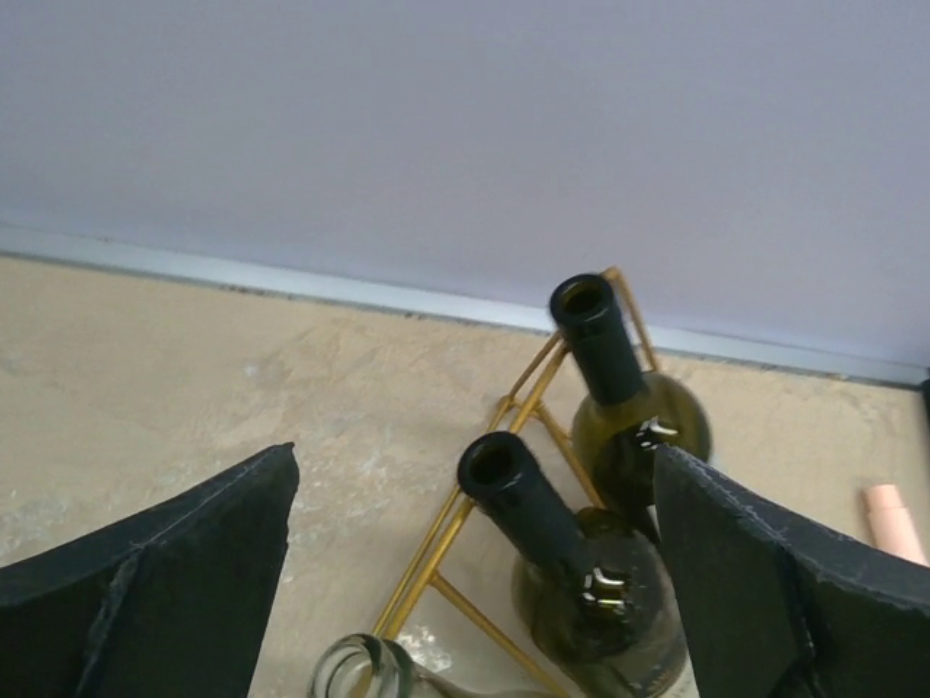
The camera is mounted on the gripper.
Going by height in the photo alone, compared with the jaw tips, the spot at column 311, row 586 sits lower.
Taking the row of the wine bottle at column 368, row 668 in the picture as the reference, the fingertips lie above it.
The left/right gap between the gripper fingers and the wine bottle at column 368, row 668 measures 1.4 in left.
